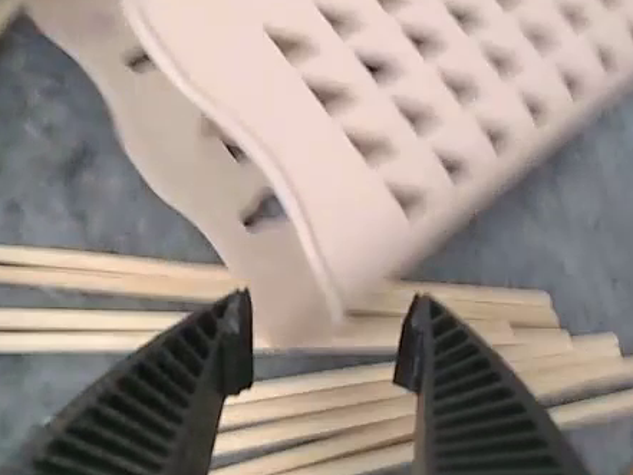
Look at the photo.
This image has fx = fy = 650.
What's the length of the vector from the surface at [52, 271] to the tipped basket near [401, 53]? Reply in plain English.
They're about 12.2 centimeters apart.
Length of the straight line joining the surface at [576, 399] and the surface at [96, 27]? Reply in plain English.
About 20.9 centimeters apart.
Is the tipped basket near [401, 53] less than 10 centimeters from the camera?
no
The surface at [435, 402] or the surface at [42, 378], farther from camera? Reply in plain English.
The surface at [42, 378], I'd say.
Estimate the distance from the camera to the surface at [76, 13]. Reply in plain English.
Roughly 21.4 centimeters.
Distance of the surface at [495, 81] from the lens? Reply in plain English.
I'd say 16.7 centimeters.
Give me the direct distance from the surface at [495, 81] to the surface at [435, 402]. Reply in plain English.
Roughly 9.5 centimeters.
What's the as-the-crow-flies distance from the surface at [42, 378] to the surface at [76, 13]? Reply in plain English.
I get 11.9 centimeters.
